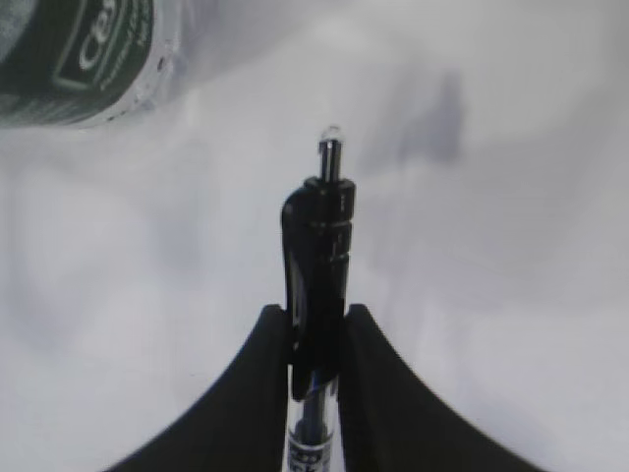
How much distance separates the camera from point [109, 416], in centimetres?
17.8cm
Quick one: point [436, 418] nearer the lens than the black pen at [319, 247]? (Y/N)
Y
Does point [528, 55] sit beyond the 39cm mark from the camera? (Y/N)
N
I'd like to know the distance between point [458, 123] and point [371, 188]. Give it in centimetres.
3.6cm
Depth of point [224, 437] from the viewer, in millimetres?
67mm
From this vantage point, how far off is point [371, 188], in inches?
6.5in
